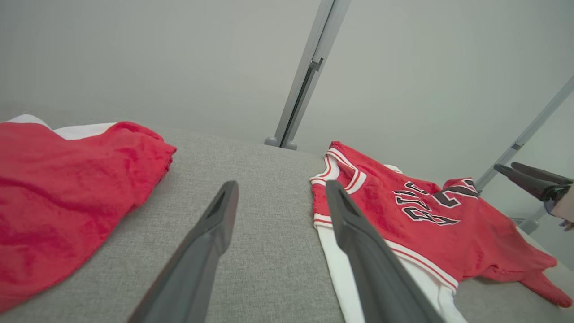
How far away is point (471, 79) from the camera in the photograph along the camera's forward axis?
717 mm

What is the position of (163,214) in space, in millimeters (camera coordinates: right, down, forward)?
(-104, 35, 182)

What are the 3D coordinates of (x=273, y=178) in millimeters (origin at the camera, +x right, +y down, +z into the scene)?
(-17, 7, 284)

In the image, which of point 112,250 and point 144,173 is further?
point 144,173

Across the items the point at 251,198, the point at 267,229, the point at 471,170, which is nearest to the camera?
the point at 267,229

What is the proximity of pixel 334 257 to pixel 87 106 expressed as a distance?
69.5cm

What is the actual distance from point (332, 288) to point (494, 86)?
0.987 meters

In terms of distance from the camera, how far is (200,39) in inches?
20.18

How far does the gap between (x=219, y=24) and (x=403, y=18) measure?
0.482m

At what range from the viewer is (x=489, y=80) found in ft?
2.394

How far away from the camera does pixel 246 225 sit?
0.203 meters

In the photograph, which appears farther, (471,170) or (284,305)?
(471,170)

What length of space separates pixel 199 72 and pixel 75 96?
12.31 inches

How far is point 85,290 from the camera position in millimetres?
123

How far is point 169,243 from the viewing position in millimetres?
164

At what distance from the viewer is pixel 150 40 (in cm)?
49.1

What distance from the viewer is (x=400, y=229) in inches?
9.72

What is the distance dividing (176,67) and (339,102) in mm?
461

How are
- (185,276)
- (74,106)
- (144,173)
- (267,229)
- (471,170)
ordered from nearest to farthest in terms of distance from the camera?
(185,276)
(144,173)
(267,229)
(74,106)
(471,170)

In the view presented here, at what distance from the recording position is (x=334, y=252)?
8.13 inches

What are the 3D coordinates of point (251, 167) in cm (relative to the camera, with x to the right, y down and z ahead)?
(-4.7, -0.7, 29.2)

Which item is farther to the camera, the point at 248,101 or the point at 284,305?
the point at 248,101

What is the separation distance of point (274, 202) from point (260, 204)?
1.7 centimetres
